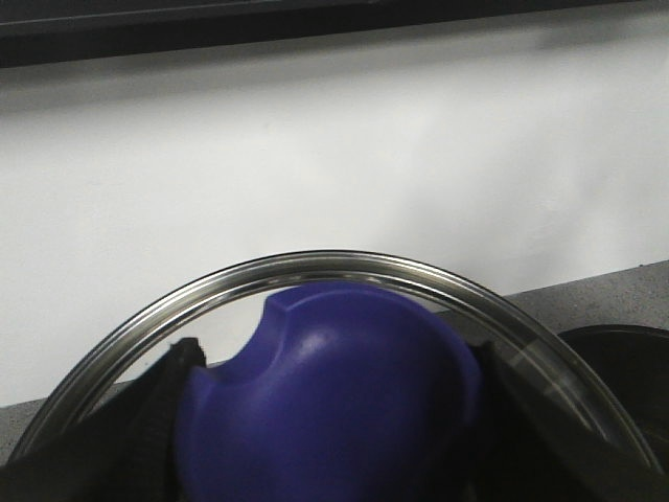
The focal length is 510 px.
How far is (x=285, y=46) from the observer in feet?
1.155

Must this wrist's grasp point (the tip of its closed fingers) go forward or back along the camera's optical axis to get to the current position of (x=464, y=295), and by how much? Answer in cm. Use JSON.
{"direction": "forward", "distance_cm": 8.3}

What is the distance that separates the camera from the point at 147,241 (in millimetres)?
405

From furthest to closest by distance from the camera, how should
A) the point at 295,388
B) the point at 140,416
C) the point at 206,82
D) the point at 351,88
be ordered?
the point at 351,88
the point at 206,82
the point at 295,388
the point at 140,416

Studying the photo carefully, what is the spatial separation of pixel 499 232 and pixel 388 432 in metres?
0.431

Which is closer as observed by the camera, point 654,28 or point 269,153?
point 269,153

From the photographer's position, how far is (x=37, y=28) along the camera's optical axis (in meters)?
0.258

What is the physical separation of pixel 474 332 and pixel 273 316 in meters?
0.123

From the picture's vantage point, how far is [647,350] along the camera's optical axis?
31.4 cm

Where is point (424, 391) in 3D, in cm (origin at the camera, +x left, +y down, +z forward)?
(-1.7, 3.1, 10.0)

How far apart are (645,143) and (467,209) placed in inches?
7.01

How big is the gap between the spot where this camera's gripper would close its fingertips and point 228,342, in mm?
391

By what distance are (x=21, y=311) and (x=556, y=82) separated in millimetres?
466

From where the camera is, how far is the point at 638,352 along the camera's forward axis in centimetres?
31.6

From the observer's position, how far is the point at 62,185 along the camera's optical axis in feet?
1.189

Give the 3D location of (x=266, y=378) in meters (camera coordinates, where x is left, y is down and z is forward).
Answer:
(0.013, 0.028, 0.098)

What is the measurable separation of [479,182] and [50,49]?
0.339 m

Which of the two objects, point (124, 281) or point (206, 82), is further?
point (124, 281)

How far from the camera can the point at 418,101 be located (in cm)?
40.2

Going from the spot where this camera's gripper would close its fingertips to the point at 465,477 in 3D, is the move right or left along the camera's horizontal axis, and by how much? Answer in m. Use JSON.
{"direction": "right", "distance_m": 0.024}

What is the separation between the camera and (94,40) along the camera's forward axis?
10.44 inches

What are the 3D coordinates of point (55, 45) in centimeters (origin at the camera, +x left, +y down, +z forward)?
(14.2, -9.4, 26.4)

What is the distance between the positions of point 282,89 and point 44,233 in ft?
0.664

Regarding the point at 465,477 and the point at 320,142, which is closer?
the point at 465,477

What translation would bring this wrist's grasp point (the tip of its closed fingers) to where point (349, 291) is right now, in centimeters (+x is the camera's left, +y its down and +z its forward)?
(-0.3, -2.0, -1.0)

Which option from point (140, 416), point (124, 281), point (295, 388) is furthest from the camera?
point (124, 281)

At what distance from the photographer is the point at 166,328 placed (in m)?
0.182
